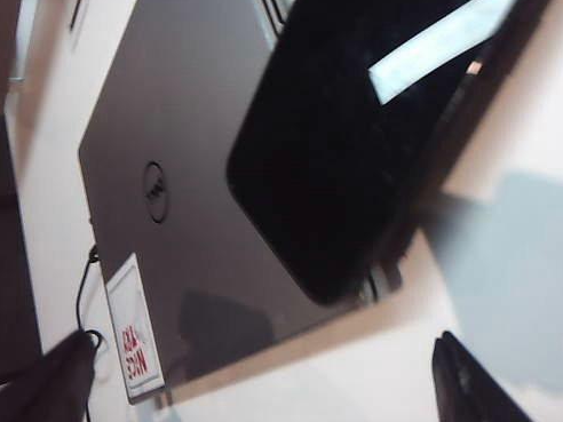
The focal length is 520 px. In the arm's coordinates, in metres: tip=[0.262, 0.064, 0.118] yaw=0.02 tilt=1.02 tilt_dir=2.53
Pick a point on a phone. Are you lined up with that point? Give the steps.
Phone: pixel (401, 70)
Spot straight below the gripper: (539, 279)
Gap right in the image ≈ -0.035 m
Gap up in the image ≈ 0.061 m
Image right, in the arm's axes = (cos(yaw), sin(yaw)) = (cos(0.02), sin(0.02)) = (1.000, 0.020)
Image up, in the arm's axes = (-sin(yaw), cos(yaw)) = (-0.020, 1.000)
Move = gap right · image right + gap up · image up = -0.035 · (1.000, 0.020) + 0.061 · (-0.020, 1.000) = (-0.036, 0.060) m
New position = tip + move = (0.262, 0.064) + (-0.036, 0.060) = (0.226, 0.124) m
Length of the move = √((-0.036)² + 0.060²) = 0.070 m
Lined up (within 0.02 m)? 0.070 ≥ 0.02, so no
